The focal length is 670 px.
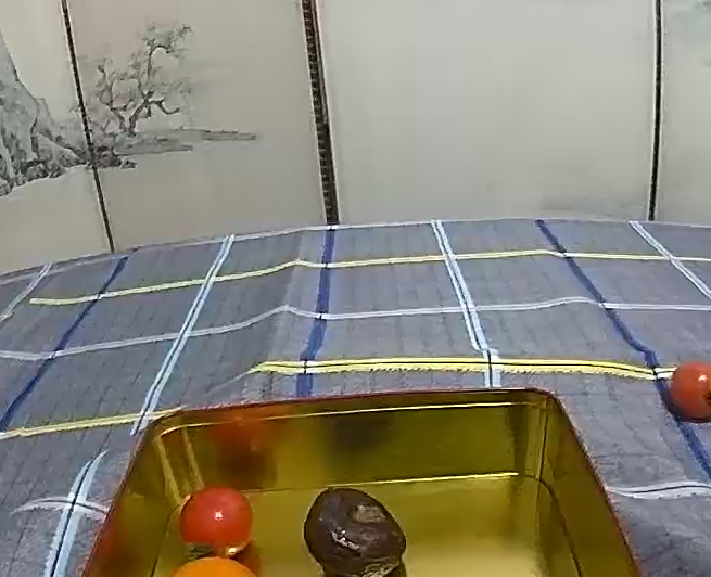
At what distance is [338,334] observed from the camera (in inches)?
17.46

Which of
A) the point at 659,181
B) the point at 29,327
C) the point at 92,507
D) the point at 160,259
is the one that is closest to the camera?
the point at 92,507

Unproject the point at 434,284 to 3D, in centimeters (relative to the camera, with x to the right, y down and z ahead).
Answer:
(6.2, -0.4, 52.2)

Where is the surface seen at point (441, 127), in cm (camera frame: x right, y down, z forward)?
(12.3, -24.2, 96.0)

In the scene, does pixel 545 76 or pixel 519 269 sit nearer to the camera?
pixel 519 269

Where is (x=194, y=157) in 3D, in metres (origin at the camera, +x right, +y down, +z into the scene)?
(-0.262, -0.229, 1.086)

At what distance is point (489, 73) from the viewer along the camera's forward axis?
36.41 inches

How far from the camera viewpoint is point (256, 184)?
1056 millimetres

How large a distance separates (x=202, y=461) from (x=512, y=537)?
140mm

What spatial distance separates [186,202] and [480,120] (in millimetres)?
507

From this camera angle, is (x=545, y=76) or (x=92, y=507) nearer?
(x=92, y=507)

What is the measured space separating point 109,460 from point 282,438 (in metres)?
0.09

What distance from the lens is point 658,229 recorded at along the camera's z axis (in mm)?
648

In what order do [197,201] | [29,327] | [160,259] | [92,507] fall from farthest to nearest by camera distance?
[197,201] → [160,259] → [29,327] → [92,507]

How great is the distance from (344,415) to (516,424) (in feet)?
0.24

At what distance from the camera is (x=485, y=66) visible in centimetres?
92.2

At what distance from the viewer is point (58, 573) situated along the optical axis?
23.4cm

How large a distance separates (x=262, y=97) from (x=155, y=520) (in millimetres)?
838

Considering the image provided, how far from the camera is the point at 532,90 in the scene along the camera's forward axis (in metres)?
0.93

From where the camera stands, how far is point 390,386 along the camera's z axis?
1.185 ft

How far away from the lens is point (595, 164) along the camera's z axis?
0.97m

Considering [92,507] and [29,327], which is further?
[29,327]

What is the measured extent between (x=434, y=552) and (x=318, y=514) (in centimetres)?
5.4
